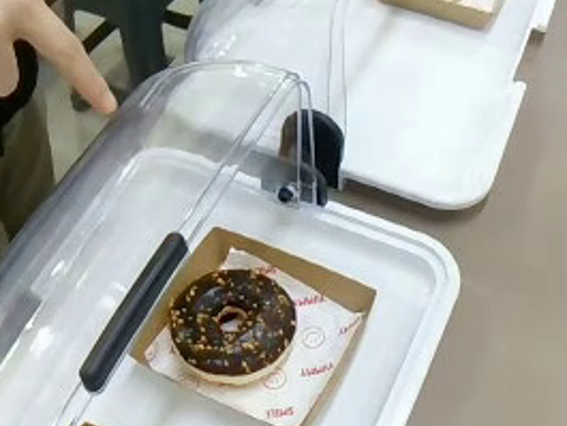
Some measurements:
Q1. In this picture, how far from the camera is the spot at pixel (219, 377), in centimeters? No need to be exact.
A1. 54 centimeters.

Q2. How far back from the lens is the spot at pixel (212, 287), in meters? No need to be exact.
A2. 0.58 meters.

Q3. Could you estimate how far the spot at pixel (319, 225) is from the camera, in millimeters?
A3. 629 millimeters.

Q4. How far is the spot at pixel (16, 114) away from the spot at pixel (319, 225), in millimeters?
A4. 531 millimeters.

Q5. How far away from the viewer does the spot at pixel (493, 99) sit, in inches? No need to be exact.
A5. 29 inches.

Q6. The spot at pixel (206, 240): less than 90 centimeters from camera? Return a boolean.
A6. True

